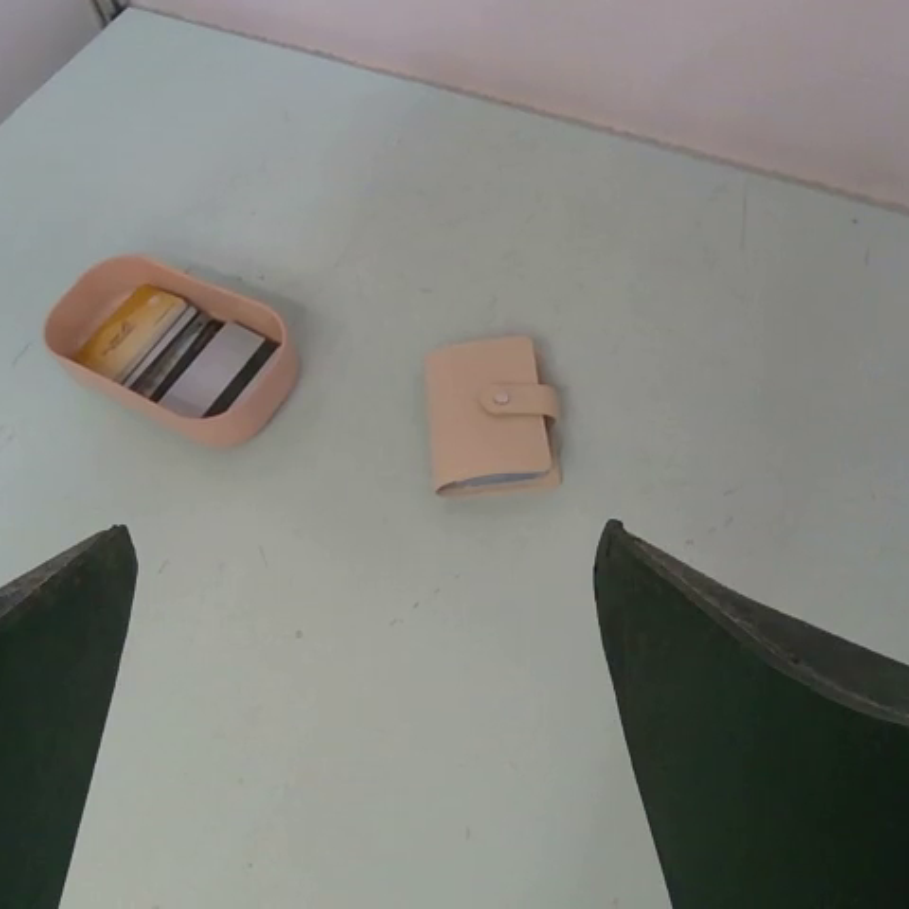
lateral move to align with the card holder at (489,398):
0.077 m to the right.
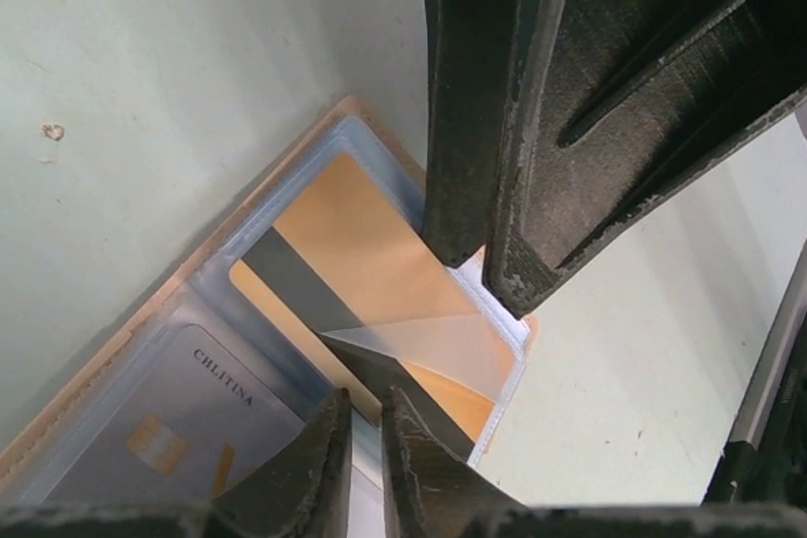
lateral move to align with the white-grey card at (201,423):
0.037 m to the left.
